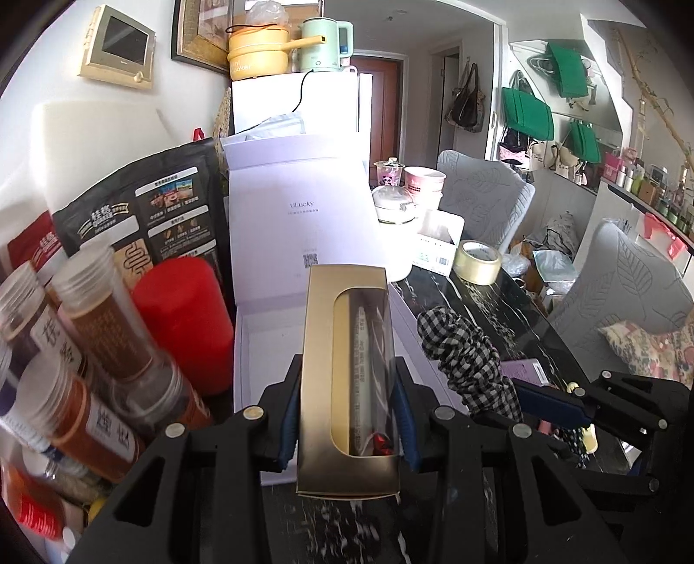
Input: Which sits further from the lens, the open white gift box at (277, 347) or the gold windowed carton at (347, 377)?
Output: open white gift box
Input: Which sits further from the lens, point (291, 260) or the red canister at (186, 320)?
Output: point (291, 260)
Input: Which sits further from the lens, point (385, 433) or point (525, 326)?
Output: point (525, 326)
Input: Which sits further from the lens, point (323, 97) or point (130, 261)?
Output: point (323, 97)
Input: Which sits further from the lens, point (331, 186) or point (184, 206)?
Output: point (331, 186)
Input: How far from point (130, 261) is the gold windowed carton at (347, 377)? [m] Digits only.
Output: 0.310
